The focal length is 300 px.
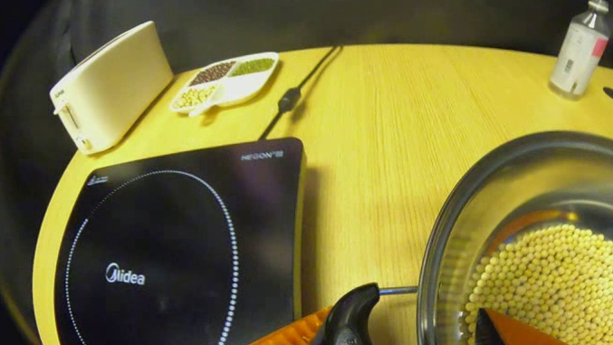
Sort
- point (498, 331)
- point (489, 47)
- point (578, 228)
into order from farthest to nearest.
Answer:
1. point (489, 47)
2. point (578, 228)
3. point (498, 331)

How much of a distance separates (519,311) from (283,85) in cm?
38.1

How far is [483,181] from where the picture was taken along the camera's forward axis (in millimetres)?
131

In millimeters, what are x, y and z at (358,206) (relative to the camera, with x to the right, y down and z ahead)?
(39, 30, 220)

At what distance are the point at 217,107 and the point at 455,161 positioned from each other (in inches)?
12.17

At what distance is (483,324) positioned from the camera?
0.326 feet

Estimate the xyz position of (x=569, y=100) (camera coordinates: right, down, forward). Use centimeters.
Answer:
(34.5, -12.9, 26.4)

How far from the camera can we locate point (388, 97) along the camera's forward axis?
0.317 meters

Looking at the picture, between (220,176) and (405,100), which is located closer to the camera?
(220,176)

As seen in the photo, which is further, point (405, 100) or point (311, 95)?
point (311, 95)

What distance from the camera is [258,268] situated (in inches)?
5.91

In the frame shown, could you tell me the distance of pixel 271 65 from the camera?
1.336 ft

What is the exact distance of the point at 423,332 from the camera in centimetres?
9.0

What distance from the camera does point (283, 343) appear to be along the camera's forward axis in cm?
10.3

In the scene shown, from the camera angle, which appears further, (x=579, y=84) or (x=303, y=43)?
(x=303, y=43)

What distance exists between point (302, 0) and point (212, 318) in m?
0.472

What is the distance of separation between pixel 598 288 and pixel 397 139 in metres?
0.230

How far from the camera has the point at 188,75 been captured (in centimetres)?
50.0

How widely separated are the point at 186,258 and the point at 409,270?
148mm

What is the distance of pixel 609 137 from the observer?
206 millimetres

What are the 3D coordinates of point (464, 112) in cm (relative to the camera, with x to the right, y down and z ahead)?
(16.7, -7.9, 27.6)

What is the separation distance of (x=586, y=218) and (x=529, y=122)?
6.30 inches

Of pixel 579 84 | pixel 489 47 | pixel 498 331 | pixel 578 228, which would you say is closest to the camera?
pixel 498 331
